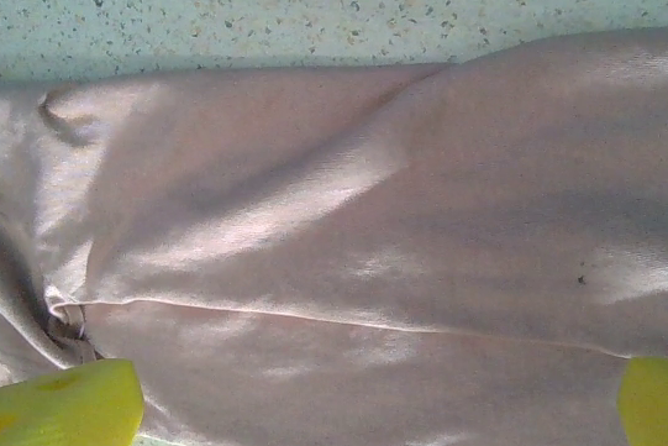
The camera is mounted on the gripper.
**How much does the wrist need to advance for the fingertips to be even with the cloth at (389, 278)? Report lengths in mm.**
Roughly 110 millimetres ahead of the tips.

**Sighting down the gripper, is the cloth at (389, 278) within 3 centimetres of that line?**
no

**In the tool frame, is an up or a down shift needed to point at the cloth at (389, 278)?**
You'd move down.

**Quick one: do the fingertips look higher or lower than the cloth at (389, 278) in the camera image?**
The fingertips are lower in the camera image.

